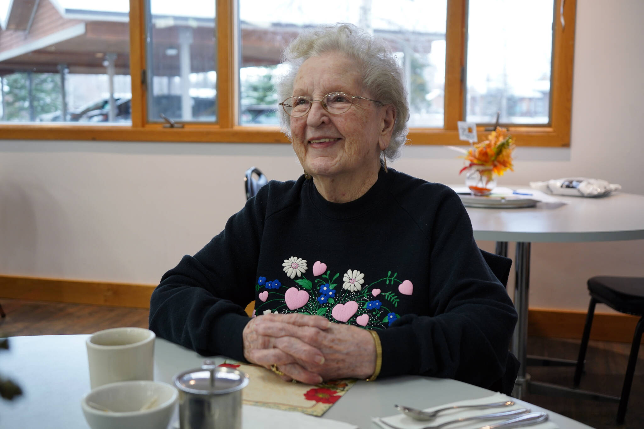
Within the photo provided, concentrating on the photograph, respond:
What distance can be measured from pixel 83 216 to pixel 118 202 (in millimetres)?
285

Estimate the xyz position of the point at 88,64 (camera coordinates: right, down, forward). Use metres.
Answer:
(-1.63, -1.05, 4.10)

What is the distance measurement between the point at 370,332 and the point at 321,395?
16cm

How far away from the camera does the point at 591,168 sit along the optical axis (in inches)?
129

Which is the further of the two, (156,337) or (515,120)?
(515,120)

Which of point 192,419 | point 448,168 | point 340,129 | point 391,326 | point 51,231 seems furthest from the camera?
point 51,231

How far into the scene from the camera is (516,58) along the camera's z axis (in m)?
3.42

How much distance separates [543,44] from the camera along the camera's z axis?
3.37 m

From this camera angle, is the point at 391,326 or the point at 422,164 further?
the point at 422,164

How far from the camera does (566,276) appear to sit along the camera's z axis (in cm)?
335

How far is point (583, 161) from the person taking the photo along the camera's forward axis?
10.7ft

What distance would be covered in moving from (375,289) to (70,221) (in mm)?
3427

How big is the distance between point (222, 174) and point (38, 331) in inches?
56.3

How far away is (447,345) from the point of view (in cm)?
96

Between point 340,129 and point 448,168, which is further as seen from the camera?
point 448,168

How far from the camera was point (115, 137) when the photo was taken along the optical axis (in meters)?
3.91

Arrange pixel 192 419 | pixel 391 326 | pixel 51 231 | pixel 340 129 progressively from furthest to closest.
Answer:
pixel 51 231, pixel 340 129, pixel 391 326, pixel 192 419

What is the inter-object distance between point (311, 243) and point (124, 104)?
126 inches

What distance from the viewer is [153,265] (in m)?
3.95

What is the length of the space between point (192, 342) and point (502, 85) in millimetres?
2936

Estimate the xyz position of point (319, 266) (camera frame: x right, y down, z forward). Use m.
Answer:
(-0.01, 0.11, 1.23)

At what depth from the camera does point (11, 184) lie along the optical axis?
163 inches

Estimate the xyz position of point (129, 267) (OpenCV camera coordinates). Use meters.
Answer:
(-1.31, 0.36, 3.99)
